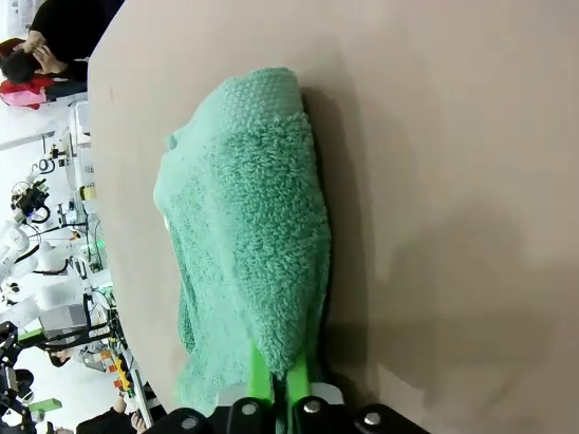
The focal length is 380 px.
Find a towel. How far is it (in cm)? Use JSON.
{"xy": [248, 242], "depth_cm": 12.5}
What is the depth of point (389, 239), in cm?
12.6
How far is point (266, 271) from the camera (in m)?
0.125
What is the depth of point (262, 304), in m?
0.125
